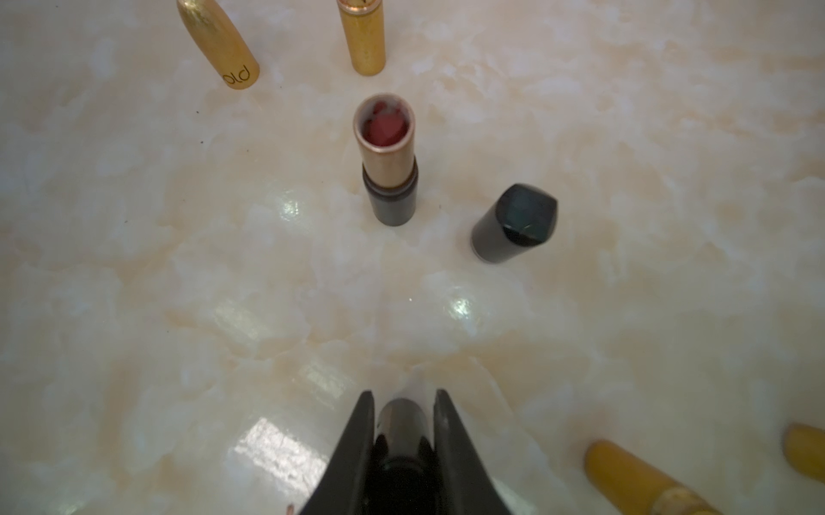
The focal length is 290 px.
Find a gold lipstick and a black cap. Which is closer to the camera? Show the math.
Gold lipstick: pixel (210, 27), depth ≈ 12.2 cm
Black cap: pixel (514, 228), depth ≈ 9.2 cm
Depths: 9.2 < 12.2
Answer: black cap
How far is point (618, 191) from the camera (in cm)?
13.6
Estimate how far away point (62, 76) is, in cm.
15.1
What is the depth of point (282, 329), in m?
0.12
